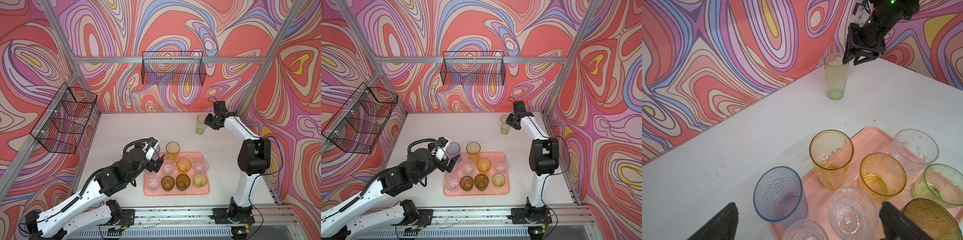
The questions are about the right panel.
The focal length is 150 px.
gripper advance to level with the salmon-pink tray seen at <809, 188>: 21 cm.
